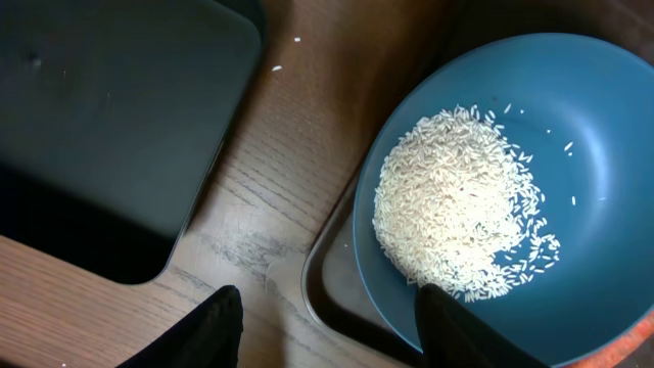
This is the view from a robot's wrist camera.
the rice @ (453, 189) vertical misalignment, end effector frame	1.1 inches down
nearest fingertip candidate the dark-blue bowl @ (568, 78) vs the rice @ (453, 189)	the rice
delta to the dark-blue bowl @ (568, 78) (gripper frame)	5.7 inches to the right / 1.7 inches up / 5.3 inches forward
